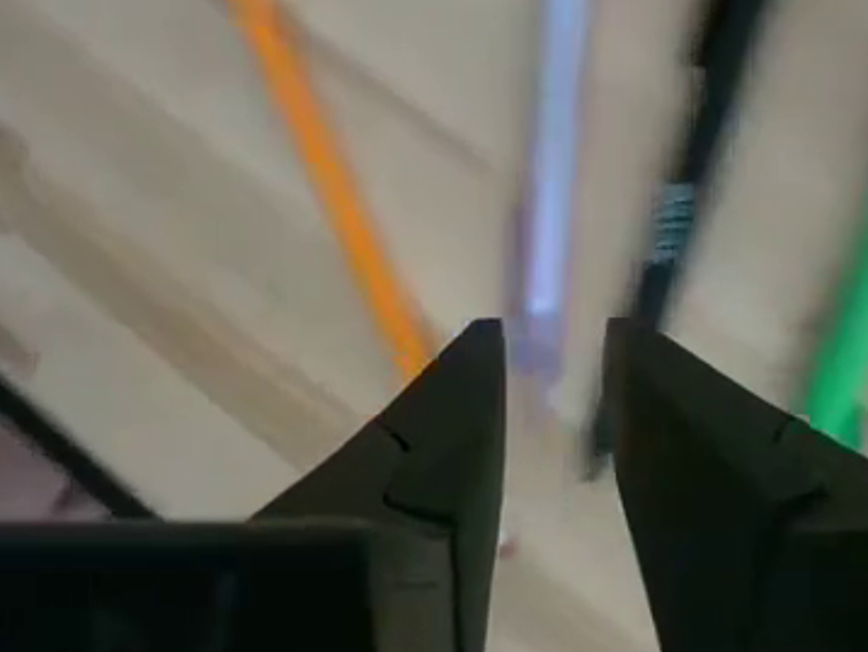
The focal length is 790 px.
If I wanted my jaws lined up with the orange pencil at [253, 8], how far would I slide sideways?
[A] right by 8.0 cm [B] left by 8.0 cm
[B]

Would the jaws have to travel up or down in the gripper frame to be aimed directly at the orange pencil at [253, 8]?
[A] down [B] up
[B]

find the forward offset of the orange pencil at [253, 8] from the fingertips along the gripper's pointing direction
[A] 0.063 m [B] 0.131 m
[B]

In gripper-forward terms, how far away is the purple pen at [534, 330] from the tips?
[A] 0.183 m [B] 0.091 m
[B]

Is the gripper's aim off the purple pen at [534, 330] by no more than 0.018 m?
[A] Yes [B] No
[B]

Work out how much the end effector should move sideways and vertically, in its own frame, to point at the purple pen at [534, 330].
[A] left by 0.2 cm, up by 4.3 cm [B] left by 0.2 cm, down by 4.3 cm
[B]

